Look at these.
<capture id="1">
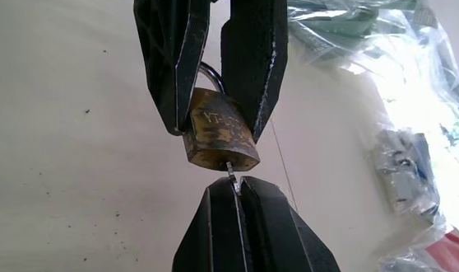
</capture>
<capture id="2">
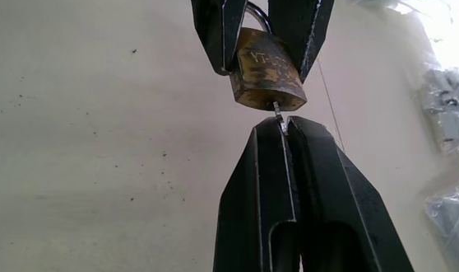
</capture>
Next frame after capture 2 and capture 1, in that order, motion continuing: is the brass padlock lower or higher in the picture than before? lower
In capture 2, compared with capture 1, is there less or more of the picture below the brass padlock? more
